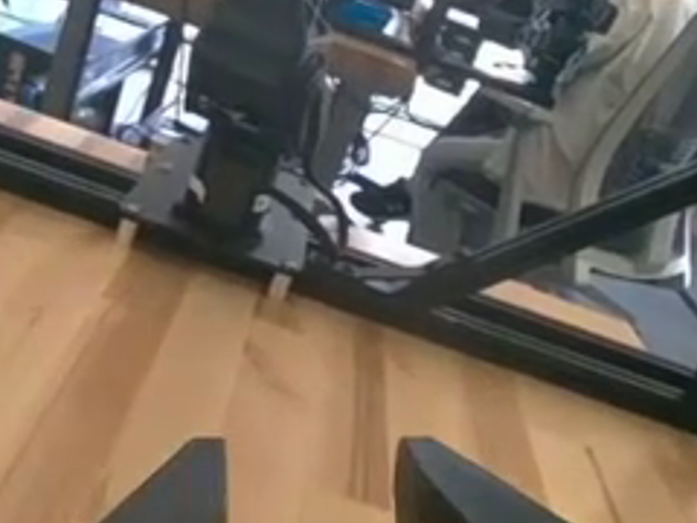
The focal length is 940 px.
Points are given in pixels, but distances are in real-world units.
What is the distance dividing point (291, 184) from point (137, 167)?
13.1 cm

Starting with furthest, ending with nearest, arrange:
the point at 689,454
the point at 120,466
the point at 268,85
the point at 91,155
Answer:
the point at 91,155, the point at 689,454, the point at 268,85, the point at 120,466

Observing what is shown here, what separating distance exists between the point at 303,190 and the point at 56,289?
0.704ft

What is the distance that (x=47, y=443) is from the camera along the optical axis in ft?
1.284

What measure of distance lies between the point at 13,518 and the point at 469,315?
1.304ft

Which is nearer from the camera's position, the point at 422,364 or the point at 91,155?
the point at 422,364

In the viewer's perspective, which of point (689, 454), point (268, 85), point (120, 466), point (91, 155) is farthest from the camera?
point (91, 155)

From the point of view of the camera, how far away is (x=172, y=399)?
461mm

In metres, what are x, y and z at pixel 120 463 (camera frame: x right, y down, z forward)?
(-0.100, 0.088, 0.399)

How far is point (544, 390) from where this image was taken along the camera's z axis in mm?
644

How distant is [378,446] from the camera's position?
496mm

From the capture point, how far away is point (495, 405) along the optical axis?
59.5cm

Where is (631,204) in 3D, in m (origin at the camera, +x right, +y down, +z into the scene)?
(0.177, -0.035, 0.625)

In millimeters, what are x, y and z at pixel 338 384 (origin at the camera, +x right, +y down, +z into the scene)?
(-7, 71, 542)

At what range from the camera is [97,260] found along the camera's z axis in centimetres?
57.4

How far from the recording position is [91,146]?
73.4cm

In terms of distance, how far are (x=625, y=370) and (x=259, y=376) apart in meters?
0.293

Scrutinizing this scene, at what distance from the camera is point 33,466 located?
1.227ft

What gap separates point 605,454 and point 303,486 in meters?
0.232

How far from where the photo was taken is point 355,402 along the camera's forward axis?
1.741ft

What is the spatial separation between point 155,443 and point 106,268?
0.583ft
